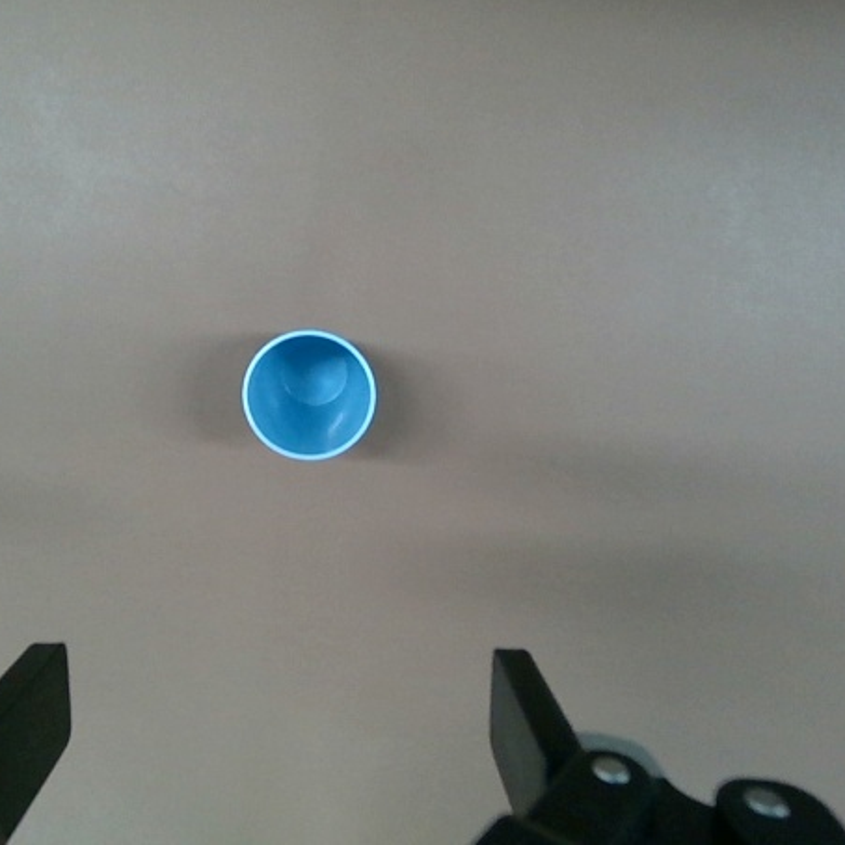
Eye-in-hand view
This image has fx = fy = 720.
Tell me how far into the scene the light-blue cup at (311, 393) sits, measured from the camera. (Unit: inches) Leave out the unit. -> 21.0
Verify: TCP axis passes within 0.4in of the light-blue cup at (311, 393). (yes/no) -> No.
